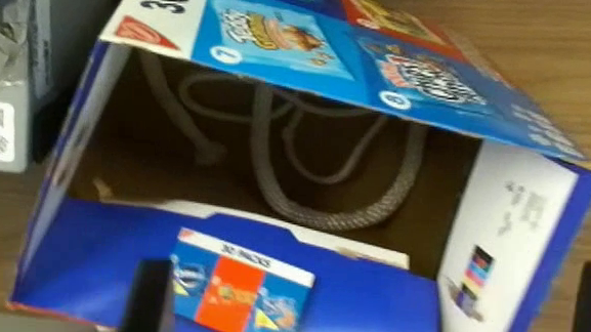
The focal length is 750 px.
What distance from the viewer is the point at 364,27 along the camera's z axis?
1.439ft

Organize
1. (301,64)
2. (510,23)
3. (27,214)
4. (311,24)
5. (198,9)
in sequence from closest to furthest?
(301,64) → (198,9) → (311,24) → (510,23) → (27,214)

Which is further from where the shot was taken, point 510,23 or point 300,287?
point 510,23

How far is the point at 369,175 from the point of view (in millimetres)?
590

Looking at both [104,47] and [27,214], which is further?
[27,214]

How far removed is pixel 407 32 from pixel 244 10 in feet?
0.391

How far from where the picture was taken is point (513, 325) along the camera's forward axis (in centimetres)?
38.1

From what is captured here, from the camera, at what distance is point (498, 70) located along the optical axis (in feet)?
1.890

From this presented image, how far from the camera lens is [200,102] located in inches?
23.01

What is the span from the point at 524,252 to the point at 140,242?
202 millimetres

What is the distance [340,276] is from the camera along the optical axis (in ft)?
1.382

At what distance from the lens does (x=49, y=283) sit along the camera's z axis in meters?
0.391

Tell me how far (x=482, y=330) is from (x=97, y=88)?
0.234 m

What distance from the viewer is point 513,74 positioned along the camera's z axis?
57.8 cm

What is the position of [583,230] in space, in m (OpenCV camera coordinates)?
(0.229, 0.052, 0.620)

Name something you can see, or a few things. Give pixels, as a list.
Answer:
- pale rope (330, 220)

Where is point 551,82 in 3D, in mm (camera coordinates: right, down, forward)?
(190, -62, 580)

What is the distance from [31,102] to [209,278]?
134mm
